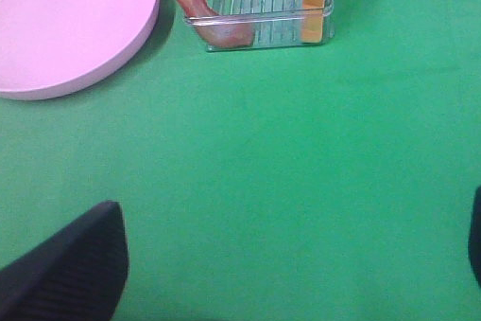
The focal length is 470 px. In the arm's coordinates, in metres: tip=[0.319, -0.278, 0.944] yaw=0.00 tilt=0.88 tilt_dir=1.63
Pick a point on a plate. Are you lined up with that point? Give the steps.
Plate: pixel (74, 7)
Where the gripper would land if it went straight down: (301, 315)
Gap right in the picture: about -0.228 m
Gap up in the picture: about 0.294 m
Picture right, in the arm's axes = (cos(yaw), sin(yaw)) = (cos(0.00), sin(0.00)) = (1.000, 0.000)
Picture up, in the arm's axes = (-sin(yaw), cos(yaw)) = (0.000, 1.000)
Move = gap right * picture right + gap up * picture up = -0.228 * (1.000, 0.000) + 0.294 * (0.000, 1.000) = (-0.228, 0.294) m
New position = tip + move = (0.319, -0.278) + (-0.228, 0.294) = (0.091, 0.016) m
Distance to move = sqrt((-0.228)^2 + 0.294^2) = 0.372 m
Lined up (within 0.02 m)? 0.372 >= 0.02, so no
